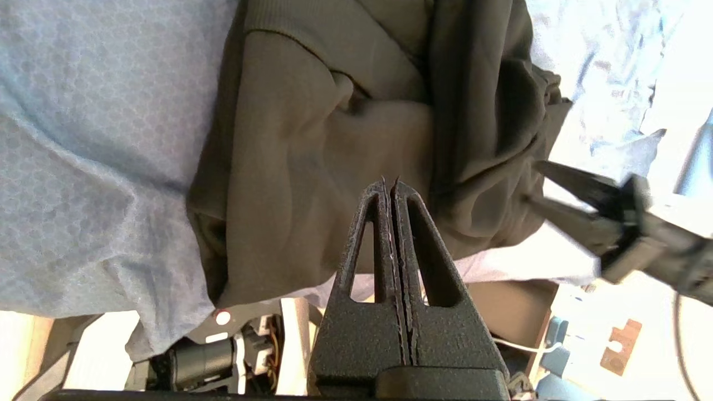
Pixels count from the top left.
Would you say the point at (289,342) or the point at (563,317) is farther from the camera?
The point at (563,317)
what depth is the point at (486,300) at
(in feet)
4.7 feet
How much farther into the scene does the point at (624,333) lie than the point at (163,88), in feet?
4.0 feet
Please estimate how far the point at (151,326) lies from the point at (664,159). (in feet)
5.5 feet
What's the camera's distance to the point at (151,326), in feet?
0.9 feet
